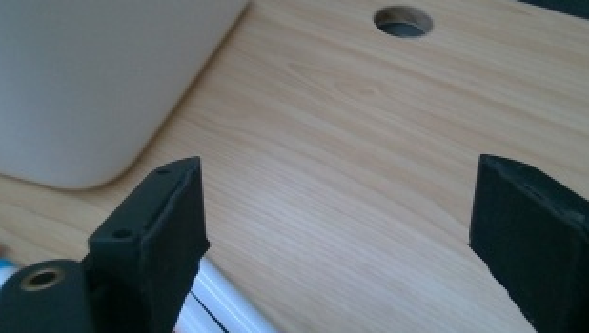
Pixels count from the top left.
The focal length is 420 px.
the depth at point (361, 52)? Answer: 12.3 inches
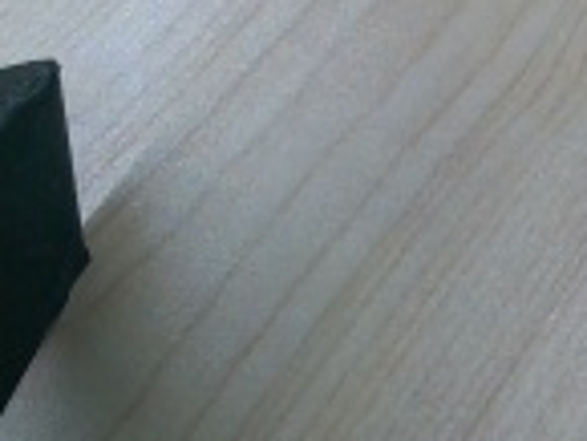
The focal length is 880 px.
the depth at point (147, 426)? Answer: 3.9 inches
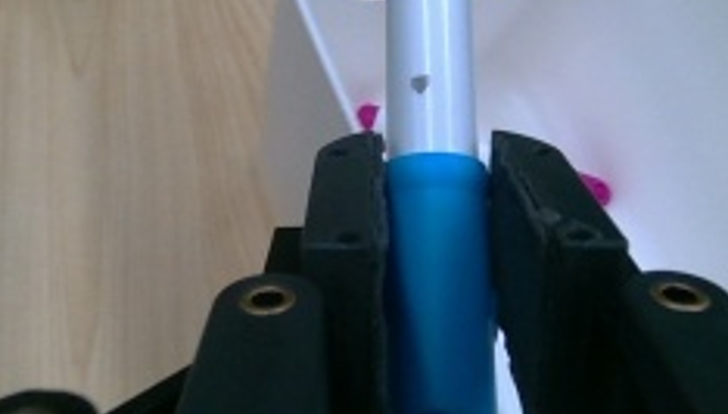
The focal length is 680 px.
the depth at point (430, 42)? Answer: 4.0 inches
